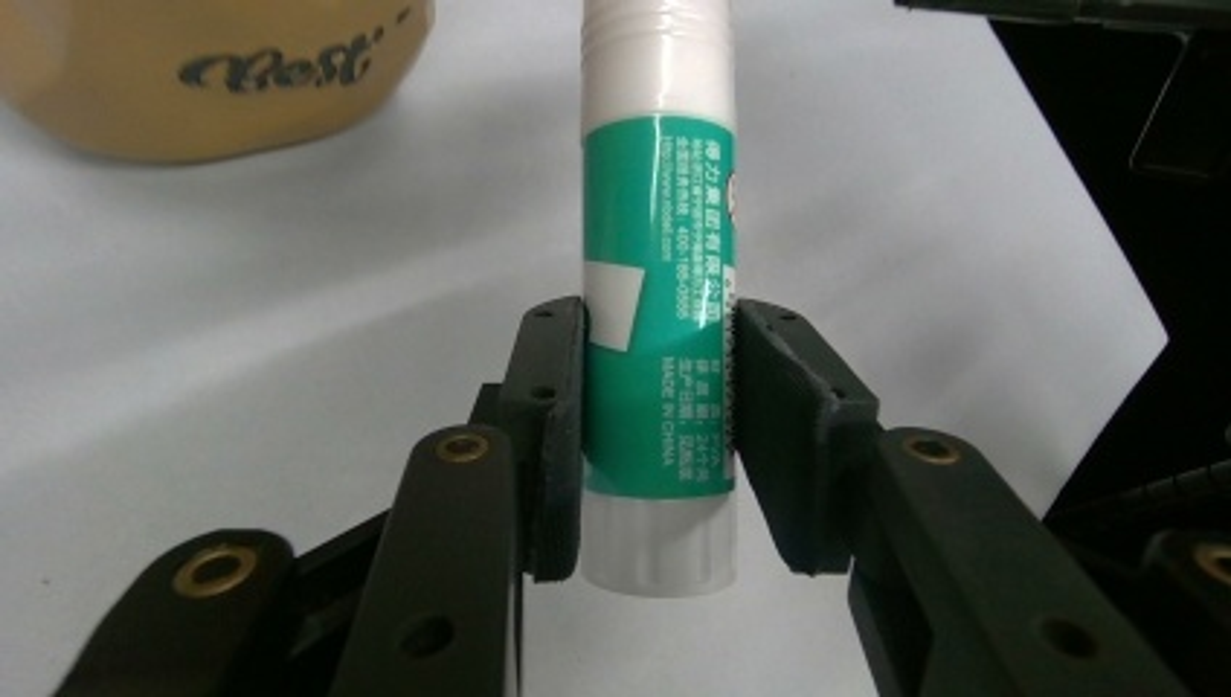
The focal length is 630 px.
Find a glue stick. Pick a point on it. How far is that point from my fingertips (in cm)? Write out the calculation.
Where the fingertips would meet: pixel (671, 359), depth ~ 11.2 cm
Glue stick: pixel (660, 291), depth ~ 8.6 cm
Forward = object depth - fingertip depth = 8.6 - 11.2 = -2.6 cm
Right of the fingertips ~ -0.4 cm
Down from the fingertips ~ -1.0 cm
Straight-line distance = sqrt(forward**2 + right**2 + down**2) = sqrt((-2.6)**2 + (-0.4)**2 + (-1.0)**2) = 2.8 cm
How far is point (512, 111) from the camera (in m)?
0.171
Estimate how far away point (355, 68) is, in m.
0.120
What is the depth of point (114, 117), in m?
0.104
